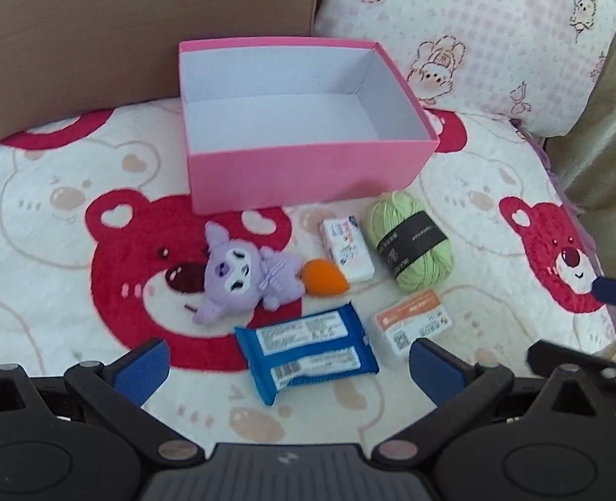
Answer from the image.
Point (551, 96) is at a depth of 606 millimetres.
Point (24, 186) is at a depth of 389 millimetres.
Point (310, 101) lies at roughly 548 millimetres from the camera.
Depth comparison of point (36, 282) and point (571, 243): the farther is point (571, 243).
